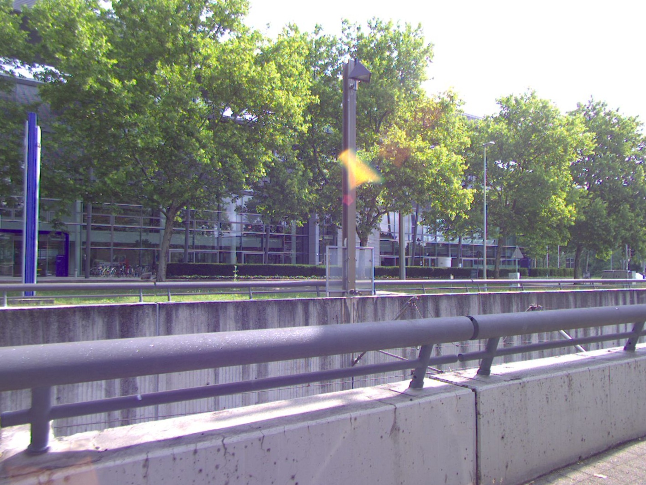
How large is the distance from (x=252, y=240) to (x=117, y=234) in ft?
51.8

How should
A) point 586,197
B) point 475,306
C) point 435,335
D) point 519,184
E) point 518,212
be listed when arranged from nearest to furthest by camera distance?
point 435,335 → point 475,306 → point 519,184 → point 518,212 → point 586,197

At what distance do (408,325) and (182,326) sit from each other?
21.7 feet

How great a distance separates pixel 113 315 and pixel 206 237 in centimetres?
4473

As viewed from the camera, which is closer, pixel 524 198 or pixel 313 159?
pixel 313 159

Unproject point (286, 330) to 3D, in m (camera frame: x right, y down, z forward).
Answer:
(-0.88, 2.04, 10.77)

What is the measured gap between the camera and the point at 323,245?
2222 inches

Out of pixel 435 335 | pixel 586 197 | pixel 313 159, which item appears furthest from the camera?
pixel 586 197

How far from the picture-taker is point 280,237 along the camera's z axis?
57.8m

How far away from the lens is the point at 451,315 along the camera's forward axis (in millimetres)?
14109

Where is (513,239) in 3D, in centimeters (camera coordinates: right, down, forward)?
(1462, -19, 3572)

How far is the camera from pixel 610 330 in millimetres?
3828

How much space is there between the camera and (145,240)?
43738mm

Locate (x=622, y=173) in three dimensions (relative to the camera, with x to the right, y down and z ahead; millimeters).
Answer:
(27865, -6130, 44042)

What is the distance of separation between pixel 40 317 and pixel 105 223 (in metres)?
35.9

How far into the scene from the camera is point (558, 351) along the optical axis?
17271 mm

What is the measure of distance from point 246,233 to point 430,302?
143ft

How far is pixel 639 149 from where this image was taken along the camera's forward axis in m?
44.8

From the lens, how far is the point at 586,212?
131ft

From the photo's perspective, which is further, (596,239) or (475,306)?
(596,239)

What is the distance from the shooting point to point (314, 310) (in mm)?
11291

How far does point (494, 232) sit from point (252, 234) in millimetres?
30611

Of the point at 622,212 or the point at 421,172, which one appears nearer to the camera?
the point at 421,172
